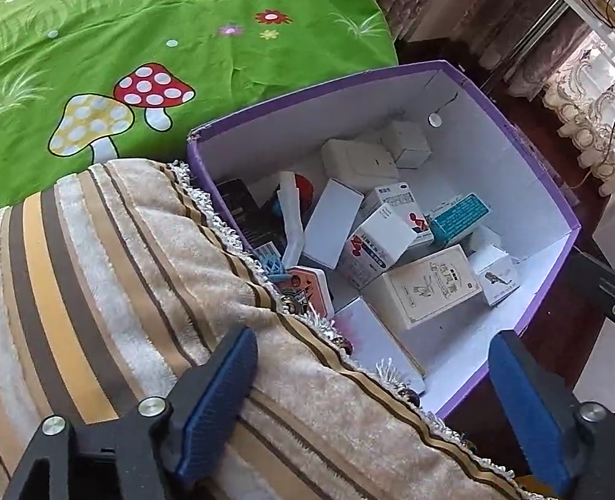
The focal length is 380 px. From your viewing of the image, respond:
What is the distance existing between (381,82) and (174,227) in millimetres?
262

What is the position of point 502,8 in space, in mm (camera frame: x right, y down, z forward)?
(786, -1029, 1206)

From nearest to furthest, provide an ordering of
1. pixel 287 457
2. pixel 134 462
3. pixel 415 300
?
pixel 134 462
pixel 287 457
pixel 415 300

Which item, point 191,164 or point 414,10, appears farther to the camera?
point 414,10

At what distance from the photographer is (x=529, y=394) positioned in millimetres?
74

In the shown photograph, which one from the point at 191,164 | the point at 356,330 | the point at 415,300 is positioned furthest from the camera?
the point at 415,300

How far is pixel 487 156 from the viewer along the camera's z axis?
382 mm

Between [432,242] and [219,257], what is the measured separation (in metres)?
0.255

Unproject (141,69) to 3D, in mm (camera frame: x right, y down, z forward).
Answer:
(-136, -136, 252)

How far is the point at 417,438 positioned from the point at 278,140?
265mm

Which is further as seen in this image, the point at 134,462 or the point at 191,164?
the point at 191,164

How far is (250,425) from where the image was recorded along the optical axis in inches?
3.77

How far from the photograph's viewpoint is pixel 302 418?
0.338 feet

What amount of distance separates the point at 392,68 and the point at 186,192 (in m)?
0.231

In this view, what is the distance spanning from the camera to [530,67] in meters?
1.274

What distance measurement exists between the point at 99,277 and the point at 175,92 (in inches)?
7.35

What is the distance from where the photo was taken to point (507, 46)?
4.147 ft

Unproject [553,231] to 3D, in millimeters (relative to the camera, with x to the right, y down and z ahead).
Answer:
(264, -18, 348)

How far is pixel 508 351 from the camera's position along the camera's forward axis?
0.088 metres

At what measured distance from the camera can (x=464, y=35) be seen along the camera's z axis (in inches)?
55.45

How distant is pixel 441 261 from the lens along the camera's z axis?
1.065ft

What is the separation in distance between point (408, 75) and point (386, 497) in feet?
1.202

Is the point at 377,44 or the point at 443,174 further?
the point at 443,174
